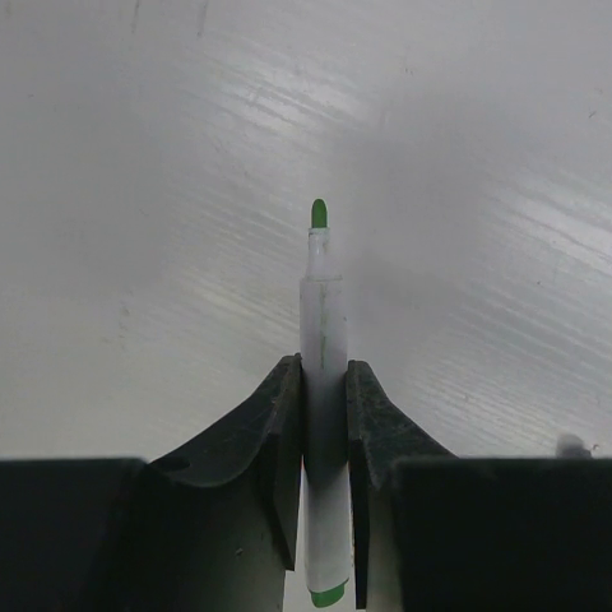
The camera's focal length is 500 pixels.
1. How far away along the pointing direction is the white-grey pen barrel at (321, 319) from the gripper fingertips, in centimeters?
0.7 centimeters
